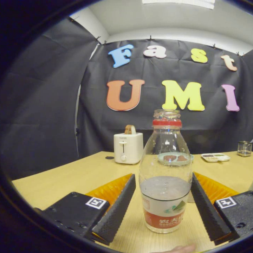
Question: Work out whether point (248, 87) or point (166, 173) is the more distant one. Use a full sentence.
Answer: When point (248, 87) and point (166, 173) are compared by camera distance, the farther is point (248, 87).

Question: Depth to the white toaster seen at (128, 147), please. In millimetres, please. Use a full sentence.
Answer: The white toaster seen at (128, 147) is at a depth of 534 mm.

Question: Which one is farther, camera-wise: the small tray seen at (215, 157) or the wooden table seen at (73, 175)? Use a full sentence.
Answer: Given the small tray seen at (215, 157) and the wooden table seen at (73, 175), the farther one from the lens is the small tray.

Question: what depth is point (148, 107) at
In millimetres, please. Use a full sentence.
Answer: Point (148, 107) has a depth from the camera of 833 mm.

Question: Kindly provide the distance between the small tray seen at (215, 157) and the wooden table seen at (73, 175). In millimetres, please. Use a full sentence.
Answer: Between the small tray seen at (215, 157) and the wooden table seen at (73, 175), the distance is 691 mm.

